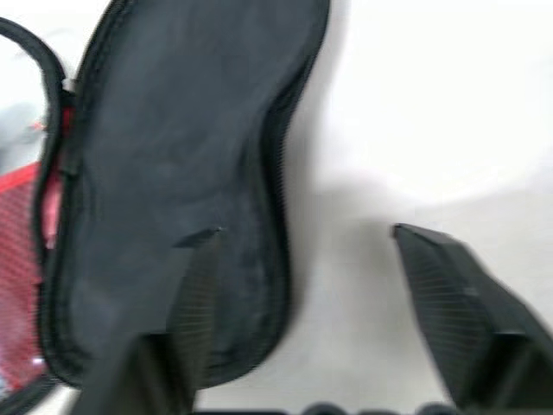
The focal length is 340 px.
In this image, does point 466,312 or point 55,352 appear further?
point 55,352

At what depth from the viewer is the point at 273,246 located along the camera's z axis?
5.09 inches

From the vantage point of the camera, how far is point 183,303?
7.0 cm

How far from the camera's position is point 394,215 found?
120mm

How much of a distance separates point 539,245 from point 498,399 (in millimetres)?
58

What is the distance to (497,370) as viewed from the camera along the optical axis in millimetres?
65

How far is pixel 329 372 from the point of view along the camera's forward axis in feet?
0.365

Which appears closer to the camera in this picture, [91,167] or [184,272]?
[184,272]

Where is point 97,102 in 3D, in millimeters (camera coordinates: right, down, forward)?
(-104, -62, 201)

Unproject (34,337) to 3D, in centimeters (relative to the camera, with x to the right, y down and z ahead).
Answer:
(-13.0, 7.1, 18.4)

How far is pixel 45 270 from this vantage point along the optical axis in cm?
18.7

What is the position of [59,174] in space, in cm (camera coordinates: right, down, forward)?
(-12.5, -1.9, 19.9)

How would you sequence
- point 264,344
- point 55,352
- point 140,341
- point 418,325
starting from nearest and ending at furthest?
point 140,341, point 418,325, point 264,344, point 55,352

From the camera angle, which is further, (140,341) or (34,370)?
(34,370)

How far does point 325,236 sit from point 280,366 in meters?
0.049

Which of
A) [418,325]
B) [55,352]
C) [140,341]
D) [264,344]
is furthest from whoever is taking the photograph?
[55,352]

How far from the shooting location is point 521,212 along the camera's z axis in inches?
4.23

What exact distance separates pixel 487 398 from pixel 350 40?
0.136 meters

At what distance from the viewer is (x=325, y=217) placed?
128 millimetres

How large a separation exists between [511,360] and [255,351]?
82 millimetres

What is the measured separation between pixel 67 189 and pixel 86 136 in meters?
0.033

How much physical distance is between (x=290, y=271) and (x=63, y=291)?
0.129 meters

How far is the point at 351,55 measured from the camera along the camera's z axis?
0.145 meters
